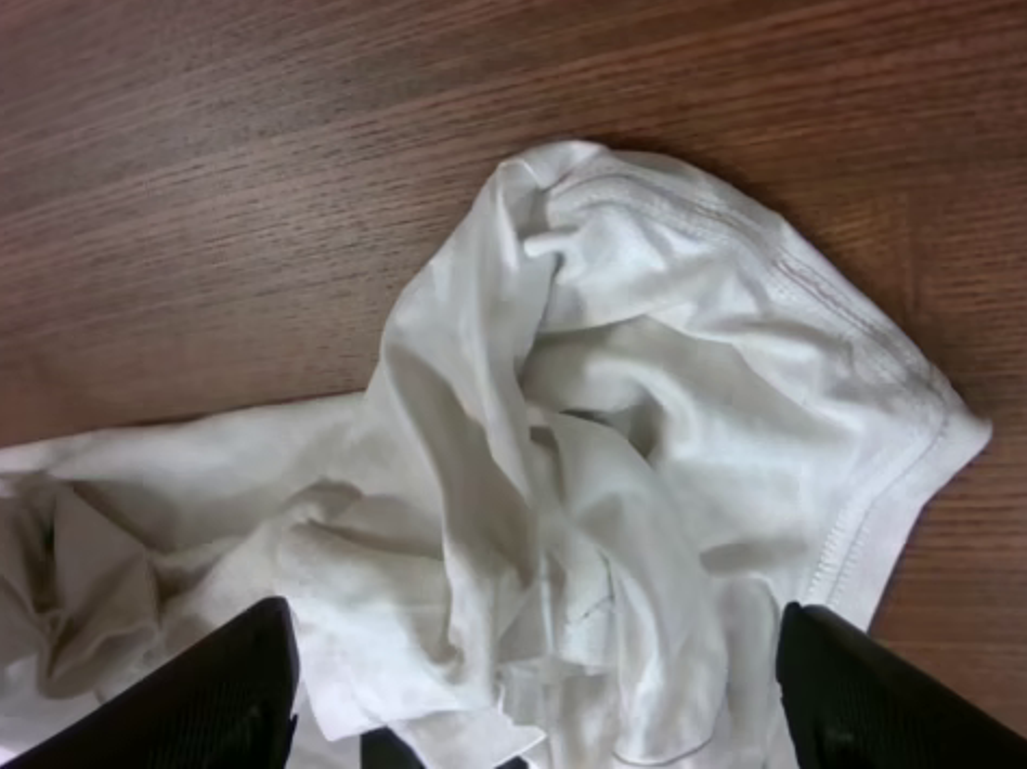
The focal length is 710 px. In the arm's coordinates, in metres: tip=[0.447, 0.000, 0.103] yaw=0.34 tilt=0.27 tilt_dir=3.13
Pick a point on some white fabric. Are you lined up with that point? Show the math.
White fabric: pixel (653, 436)
Spot straight below the gripper: (650, 391)
Gap right in the picture ≈ 0.001 m
Gap up in the picture ≈ -0.015 m
Picture right, in the arm's axes = (cos(yaw), sin(yaw)) = (cos(0.34), sin(0.34)) = (0.943, 0.333)
Picture up, in the arm's axes = (-sin(yaw), cos(yaw)) = (-0.333, 0.943)
Move = gap right × picture right + gap up × picture up = 0.001 × (0.943, 0.333) + (-0.015) × (-0.333, 0.943) = (0.006, -0.014) m
Target = tip + move = (0.447, 0.000) + (0.006, -0.014) = (0.453, -0.014) m
Distance to move = √(0.006² + (-0.014)²) = 0.015 m
Lined up (within 0.02 m)? 0.015 < 0.02, so yes
